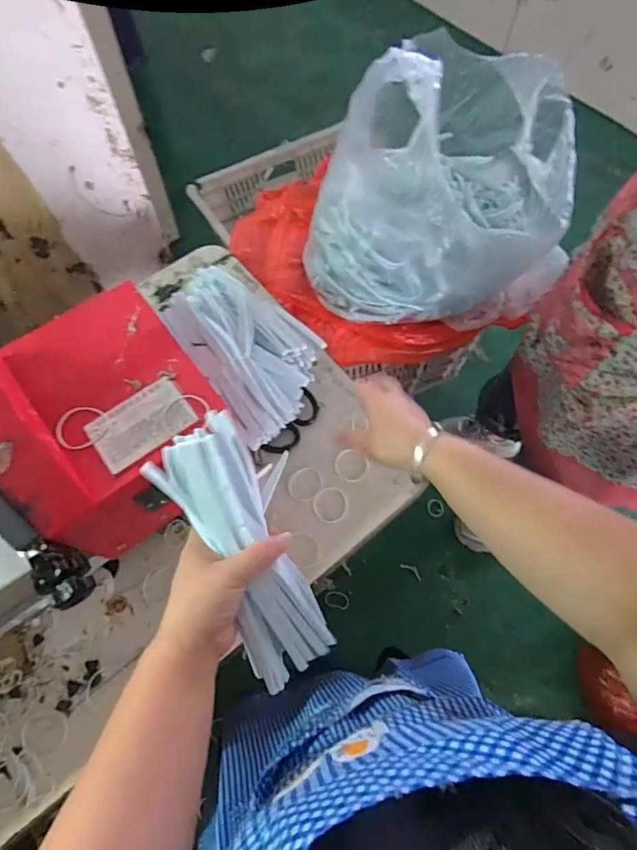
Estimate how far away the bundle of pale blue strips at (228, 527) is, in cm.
40.4
